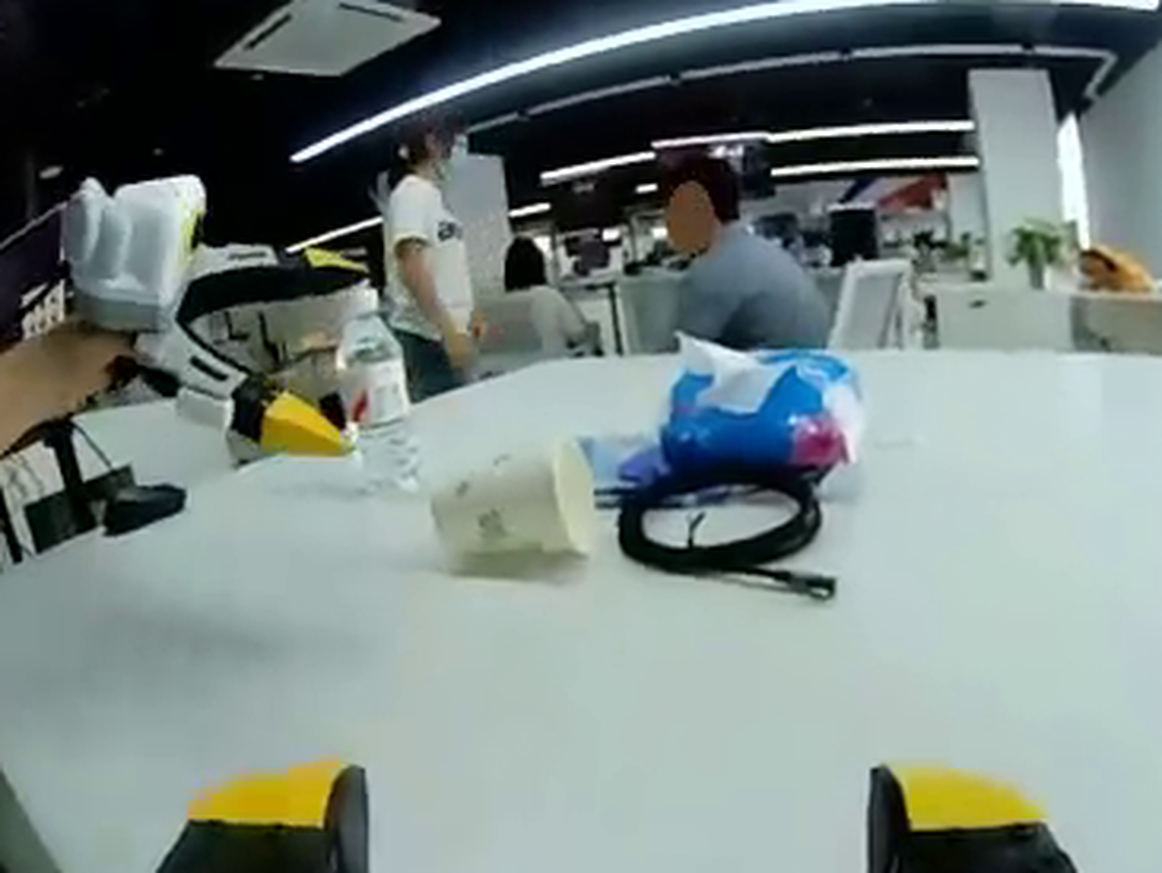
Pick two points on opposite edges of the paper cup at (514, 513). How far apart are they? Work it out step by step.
Real size ~ 6.0 cm
Edge pixels: (506, 454), (521, 558)
Size in pixels = sqrt((521 - 506)**2 + (558 - 454)**2) = 105 px
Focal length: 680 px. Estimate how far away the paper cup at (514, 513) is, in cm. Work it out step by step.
Distance = focal length * real size / size in pixels = 680 * 6.0 / 105 = 38.9 cm
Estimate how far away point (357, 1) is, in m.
2.82
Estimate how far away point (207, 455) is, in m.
2.09
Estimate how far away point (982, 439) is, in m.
0.53
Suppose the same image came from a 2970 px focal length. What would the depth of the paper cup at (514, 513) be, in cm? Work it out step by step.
Distance = focal length * real size / size in pixels = 2970 * 6.0 / 105 = 169.7 cm
